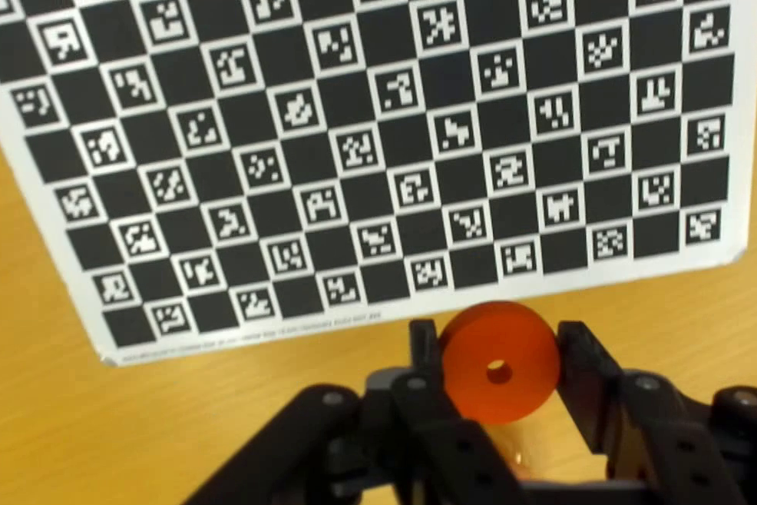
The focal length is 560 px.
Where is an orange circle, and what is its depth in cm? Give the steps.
Pixel: (495, 341)
Edge pixels: (494, 302), (508, 424)
Size in pixels = √((508 - 494)² + (424 - 302)²) = 123 px
Physical size ≈ 3.7 cm
Depth = focal length · physical size / size in pixels = 560 · 3.7 / 123 = 16.8 cm
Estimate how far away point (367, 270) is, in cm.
25.0
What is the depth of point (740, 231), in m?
0.245
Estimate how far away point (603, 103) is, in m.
0.223
